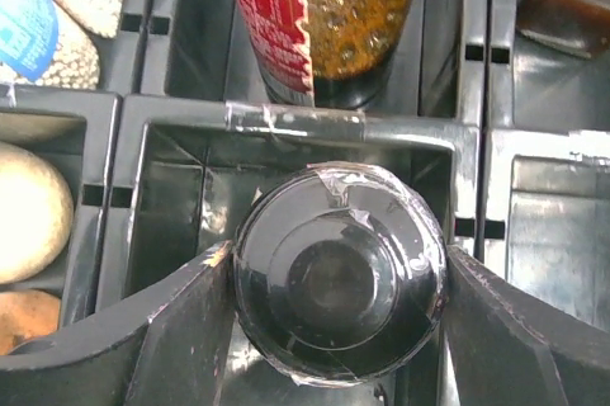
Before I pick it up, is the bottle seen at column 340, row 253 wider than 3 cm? yes
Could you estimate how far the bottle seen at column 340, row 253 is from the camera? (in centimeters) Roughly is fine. 12 cm
